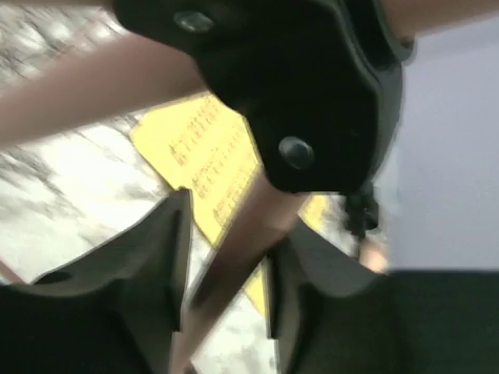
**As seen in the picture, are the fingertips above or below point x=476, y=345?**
above

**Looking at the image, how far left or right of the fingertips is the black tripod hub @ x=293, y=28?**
1.3 centimeters right

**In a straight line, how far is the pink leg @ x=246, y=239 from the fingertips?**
4.7 centimeters

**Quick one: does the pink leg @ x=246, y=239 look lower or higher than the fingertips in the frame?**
lower

